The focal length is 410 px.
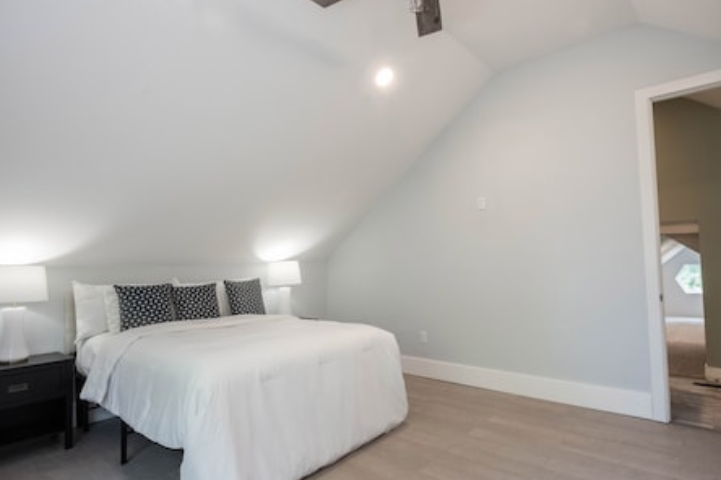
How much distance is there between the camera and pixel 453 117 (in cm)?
397

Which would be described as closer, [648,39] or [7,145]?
[7,145]

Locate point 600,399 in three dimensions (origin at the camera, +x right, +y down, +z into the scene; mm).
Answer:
(1840, 1226, 3040)

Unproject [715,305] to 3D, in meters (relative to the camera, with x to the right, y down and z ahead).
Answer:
(3.39, 0.63, 3.75)

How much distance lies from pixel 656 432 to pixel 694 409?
0.67 metres

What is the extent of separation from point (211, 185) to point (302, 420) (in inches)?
74.7

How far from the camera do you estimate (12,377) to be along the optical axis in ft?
8.37

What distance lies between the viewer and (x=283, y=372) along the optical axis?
7.25 ft

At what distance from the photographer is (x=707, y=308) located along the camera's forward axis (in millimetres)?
3825

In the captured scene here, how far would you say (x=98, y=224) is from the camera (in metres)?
2.99

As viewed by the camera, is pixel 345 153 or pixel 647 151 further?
pixel 345 153

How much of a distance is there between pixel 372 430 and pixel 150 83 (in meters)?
2.48

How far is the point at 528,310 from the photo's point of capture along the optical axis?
3.44 metres

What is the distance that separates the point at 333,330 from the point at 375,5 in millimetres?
2124

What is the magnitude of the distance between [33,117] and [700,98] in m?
5.00

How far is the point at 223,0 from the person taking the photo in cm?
219

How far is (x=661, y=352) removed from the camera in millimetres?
2787

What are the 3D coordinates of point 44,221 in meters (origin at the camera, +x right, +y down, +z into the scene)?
(-2.07, -0.12, 2.77)

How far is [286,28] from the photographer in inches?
96.7

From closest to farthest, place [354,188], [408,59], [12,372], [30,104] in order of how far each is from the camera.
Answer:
[30,104] < [12,372] < [408,59] < [354,188]

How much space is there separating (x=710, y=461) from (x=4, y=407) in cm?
414

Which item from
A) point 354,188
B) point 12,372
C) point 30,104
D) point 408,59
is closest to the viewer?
point 30,104
